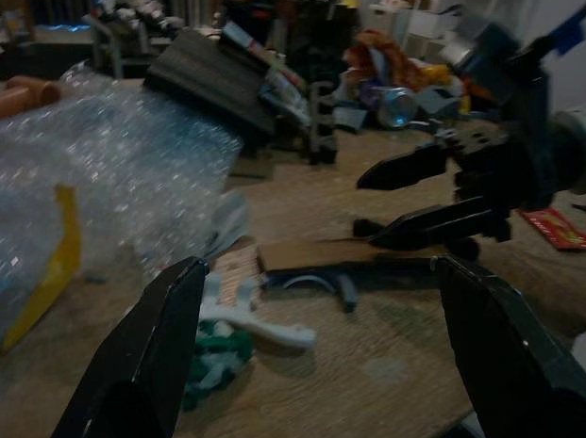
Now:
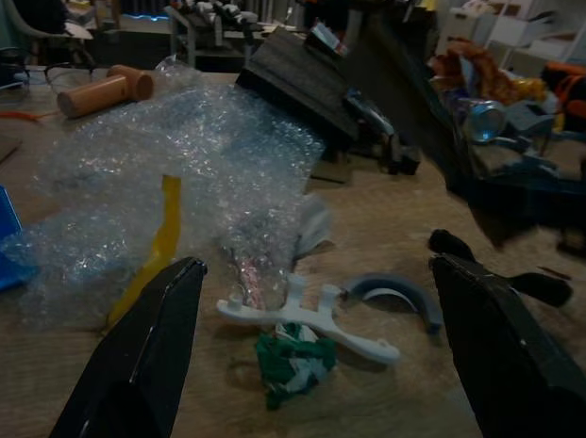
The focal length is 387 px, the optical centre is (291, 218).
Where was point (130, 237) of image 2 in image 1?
[25, 254]
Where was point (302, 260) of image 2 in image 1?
[222, 257]
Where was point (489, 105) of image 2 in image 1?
[399, 91]
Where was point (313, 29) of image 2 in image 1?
[225, 28]
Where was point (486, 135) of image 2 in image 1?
[400, 120]
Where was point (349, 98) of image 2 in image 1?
[264, 94]
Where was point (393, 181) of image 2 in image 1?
[314, 171]
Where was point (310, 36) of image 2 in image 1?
[222, 35]
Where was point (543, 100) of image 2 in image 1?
[449, 84]
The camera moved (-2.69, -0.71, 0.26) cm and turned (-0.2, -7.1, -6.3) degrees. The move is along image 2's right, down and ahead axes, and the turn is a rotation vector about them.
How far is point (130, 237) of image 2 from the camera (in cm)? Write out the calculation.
Same point in image 1: (25, 254)
Lens distortion: small
Without the rotation = (25, 254) rotated by (0.2, 7.1, 6.3) degrees = (88, 225)
Disparity in x = 88 - 130 = -42 px
Pixels from centre = 88 - 291 = -203 px
Depth = (focal length * move right - pixels from centre * move ahead) / disparity = (387 * (-2.69) - (-203) * 0.26) / (-42) = (-1041.03 - (-52.78)) / (-42) = -988.25 / (-42) = 23.5 cm
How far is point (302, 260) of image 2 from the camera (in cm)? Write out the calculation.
Same point in image 1: (222, 257)
Lens distortion: small
Without the rotation = (222, 257) rotated by (0.2, 7.1, 6.3) degrees = (267, 250)
Disparity in x = 267 - 302 = -35 px
Pixels from centre = 267 - 291 = -24 px
Depth = (focal length * move right - pixels from centre * move ahead) / disparity = (387 * (-2.69) - (-24) * 0.26) / (-35) = (-1041.03 - (-6.24)) / (-35) = -1034.79 / (-35) = 29.6 cm
